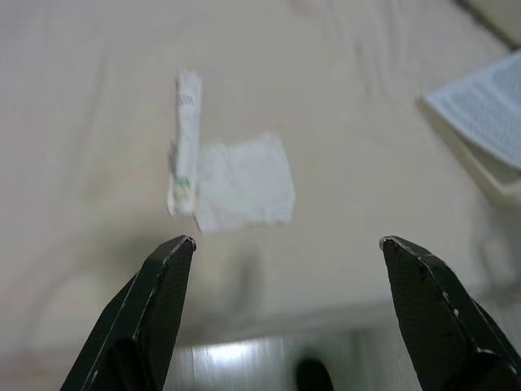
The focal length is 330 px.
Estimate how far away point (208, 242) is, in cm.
28.7
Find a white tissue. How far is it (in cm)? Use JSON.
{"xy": [247, 189], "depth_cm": 30.8}
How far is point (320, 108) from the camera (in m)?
0.357
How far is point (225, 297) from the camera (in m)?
0.276
